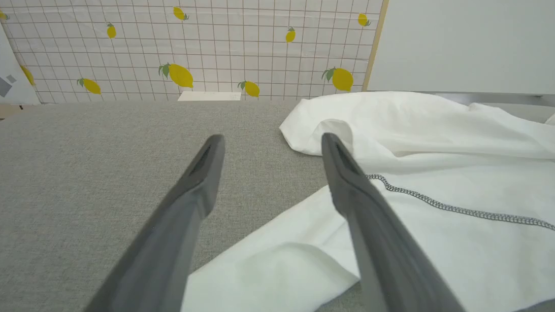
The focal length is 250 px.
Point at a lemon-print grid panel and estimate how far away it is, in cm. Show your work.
Pixel: (194, 26)
Edges: (2, 26), (377, 26)
Apparent size = 377 − 2 = 375 px
Physical size ≈ 125.7 cm
Distance = focal length × physical size ÷ apparent size = 250 × 125.7 ÷ 375 = 83.8 cm
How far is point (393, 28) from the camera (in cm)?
99.0
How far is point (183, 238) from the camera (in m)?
0.07
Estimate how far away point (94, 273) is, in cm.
17.3
